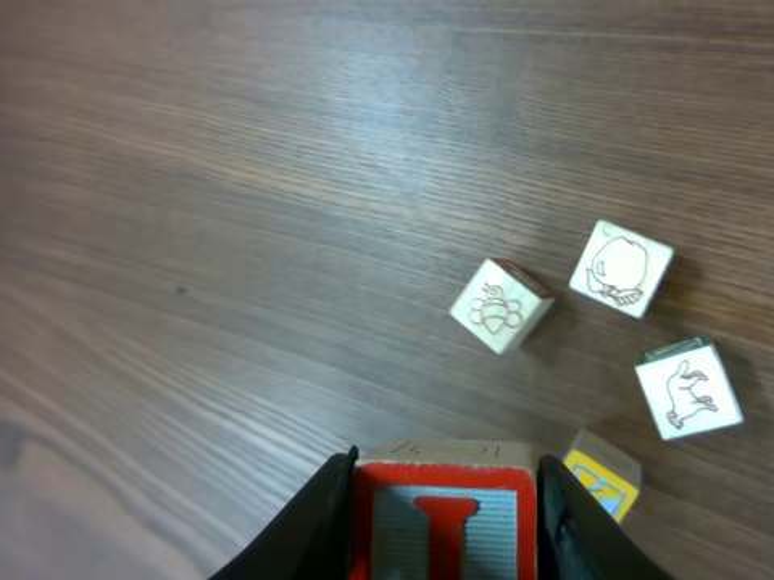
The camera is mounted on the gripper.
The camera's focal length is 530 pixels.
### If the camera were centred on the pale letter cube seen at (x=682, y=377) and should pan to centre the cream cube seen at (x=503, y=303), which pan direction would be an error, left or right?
right

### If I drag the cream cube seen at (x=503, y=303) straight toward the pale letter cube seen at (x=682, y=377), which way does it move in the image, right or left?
right

